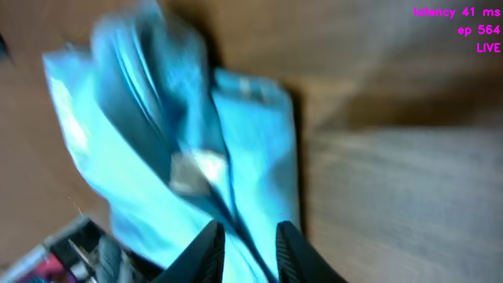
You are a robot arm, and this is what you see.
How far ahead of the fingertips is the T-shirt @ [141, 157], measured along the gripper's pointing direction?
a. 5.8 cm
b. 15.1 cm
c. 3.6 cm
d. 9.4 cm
a. 5.8 cm

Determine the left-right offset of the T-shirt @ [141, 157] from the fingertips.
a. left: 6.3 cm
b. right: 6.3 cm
a. left: 6.3 cm

